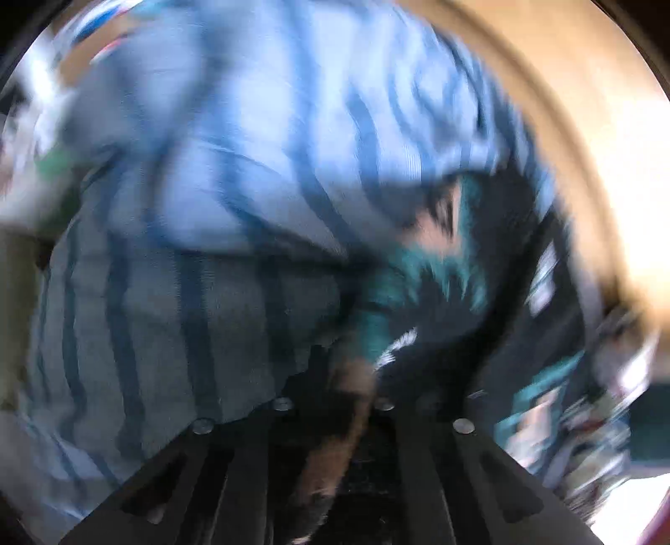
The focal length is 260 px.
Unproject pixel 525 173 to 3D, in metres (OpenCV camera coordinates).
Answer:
(0.238, -0.133, 0.234)

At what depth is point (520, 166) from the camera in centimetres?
23.4

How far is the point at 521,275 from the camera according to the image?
203 millimetres

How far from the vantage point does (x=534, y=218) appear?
222 mm

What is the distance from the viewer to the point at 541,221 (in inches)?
8.72

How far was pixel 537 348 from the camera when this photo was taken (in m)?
0.21

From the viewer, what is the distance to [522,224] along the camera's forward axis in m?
0.22

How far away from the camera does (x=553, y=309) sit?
22.8cm

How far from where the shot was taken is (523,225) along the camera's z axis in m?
0.22

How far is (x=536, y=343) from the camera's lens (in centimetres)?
21.3
